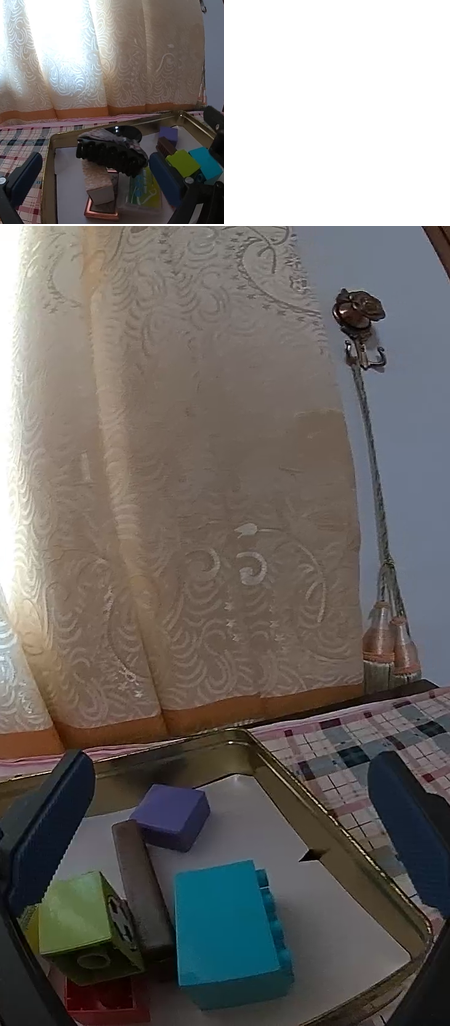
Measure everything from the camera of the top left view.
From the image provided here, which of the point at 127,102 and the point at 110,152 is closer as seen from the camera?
the point at 110,152

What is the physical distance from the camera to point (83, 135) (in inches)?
4.80

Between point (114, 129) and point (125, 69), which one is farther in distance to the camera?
point (125, 69)

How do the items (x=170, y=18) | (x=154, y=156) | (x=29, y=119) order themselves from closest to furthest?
1. (x=154, y=156)
2. (x=170, y=18)
3. (x=29, y=119)

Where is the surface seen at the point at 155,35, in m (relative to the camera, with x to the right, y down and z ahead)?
(0.110, -0.182, 0.256)

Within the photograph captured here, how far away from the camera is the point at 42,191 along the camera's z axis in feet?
0.336

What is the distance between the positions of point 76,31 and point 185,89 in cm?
34.0

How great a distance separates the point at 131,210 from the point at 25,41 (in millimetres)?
353

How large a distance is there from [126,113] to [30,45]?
0.303 meters

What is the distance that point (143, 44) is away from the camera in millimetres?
267

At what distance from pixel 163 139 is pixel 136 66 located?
0.583ft

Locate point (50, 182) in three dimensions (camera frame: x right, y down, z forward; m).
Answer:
(-0.079, 0.095, 0.138)

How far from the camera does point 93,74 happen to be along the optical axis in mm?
284

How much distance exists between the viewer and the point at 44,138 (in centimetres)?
26.7

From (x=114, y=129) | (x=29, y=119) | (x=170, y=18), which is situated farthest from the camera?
(x=29, y=119)

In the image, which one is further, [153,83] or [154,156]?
[153,83]

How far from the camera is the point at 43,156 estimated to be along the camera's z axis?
0.214 metres

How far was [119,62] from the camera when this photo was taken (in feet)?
0.950

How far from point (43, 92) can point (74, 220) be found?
288 mm

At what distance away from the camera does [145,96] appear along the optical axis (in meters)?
0.345

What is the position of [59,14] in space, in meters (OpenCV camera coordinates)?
(-0.103, -0.213, 0.199)

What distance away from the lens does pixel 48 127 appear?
0.978 ft

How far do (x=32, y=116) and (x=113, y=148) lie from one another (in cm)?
30.6
